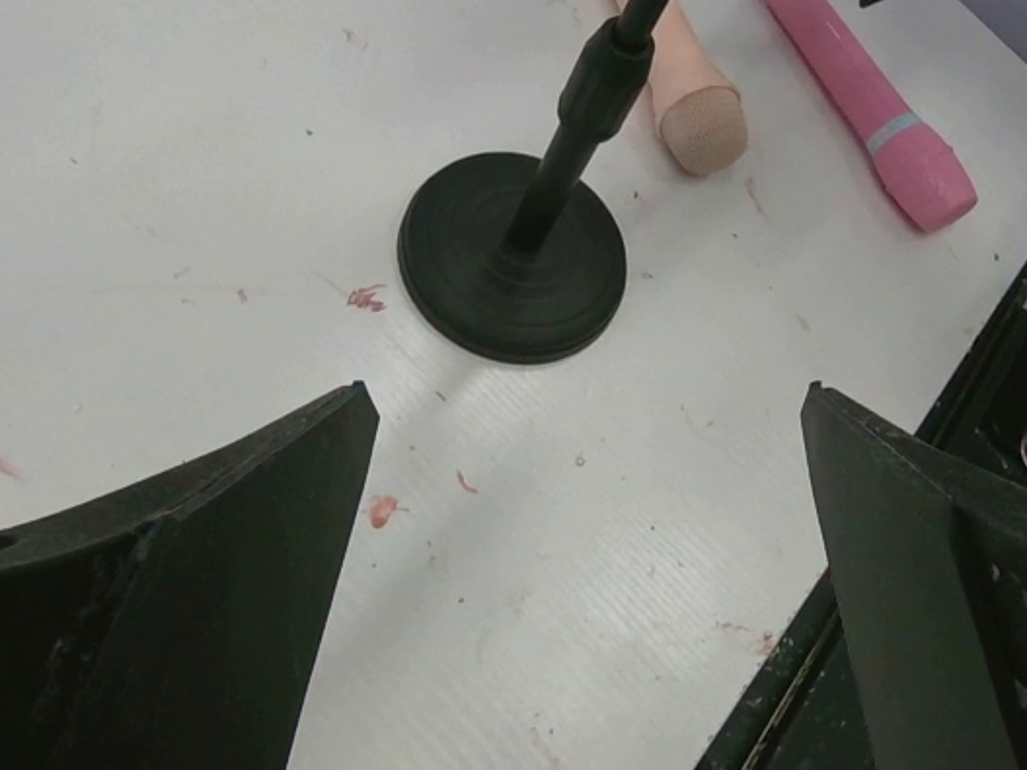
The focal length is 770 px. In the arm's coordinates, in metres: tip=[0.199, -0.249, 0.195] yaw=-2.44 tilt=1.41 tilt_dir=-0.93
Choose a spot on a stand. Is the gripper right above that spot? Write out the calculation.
Stand: at (511, 258)
Going straight down, the gripper lands at: (440, 580)
Gap right in the image ≈ 0.013 m
Gap up in the image ≈ 0.139 m
Image right, in the arm's axes = (cos(yaw), sin(yaw)) = (cos(-2.44), sin(-2.44)) = (-0.764, -0.645)
Image up, in the arm's axes = (-sin(yaw), cos(yaw)) = (0.645, -0.764)
Move = gap right × image right + gap up × image up = 0.013 × (-0.764, -0.645) + 0.139 × (0.645, -0.764) = (0.080, -0.115) m
Target = tip + move = (0.199, -0.249) + (0.080, -0.115) = (0.279, -0.364) m
Distance to move = √(0.080² + (-0.115)²) = 0.140 m
Lined up (within 0.02 m)? 0.140 ≥ 0.02, so no
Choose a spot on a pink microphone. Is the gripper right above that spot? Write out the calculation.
Pink microphone: at (918, 170)
Going straight down, the gripper lands at: (440, 580)
Gap right in the image ≈ 0.255 m
Gap up in the image ≈ 0.248 m
Image right, in the arm's axes = (cos(yaw), sin(yaw)) = (cos(-2.44), sin(-2.44)) = (-0.764, -0.645)
Image up, in the arm's axes = (-sin(yaw), cos(yaw)) = (0.645, -0.764)
Move = gap right × image right + gap up × image up = 0.255 × (-0.764, -0.645) + 0.248 × (0.645, -0.764) = (-0.035, -0.354) m
Target = tip + move = (0.199, -0.249) + (-0.035, -0.354) = (0.164, -0.603) m
Distance to move = √((-0.035)² + (-0.354)²) = 0.356 m
Lined up (within 0.02 m)? 0.356 ≥ 0.02, so no
